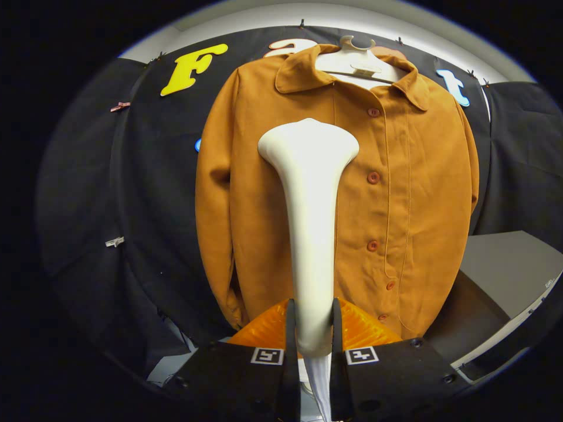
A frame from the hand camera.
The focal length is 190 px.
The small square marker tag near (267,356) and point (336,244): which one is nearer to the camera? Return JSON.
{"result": "small square marker tag near (267,356)"}

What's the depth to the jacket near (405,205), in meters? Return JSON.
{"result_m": 0.206}

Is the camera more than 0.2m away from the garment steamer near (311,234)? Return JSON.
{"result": false}

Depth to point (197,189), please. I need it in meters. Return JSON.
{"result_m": 0.236}

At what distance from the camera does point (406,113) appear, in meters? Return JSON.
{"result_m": 0.184}

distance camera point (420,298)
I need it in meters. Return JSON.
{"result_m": 0.215}

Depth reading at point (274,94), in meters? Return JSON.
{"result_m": 0.203}

